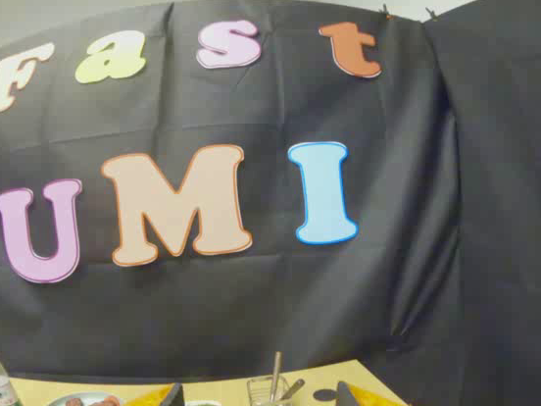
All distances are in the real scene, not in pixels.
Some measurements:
Now find how far pixel (533, 234) is from pixel (219, 380).
about 99.1 centimetres
What distance separates pixel (505, 168) from the camera?
about 72.3 centimetres
What's the z-distance of pixel (376, 126) from the camera?
about 91.3 centimetres
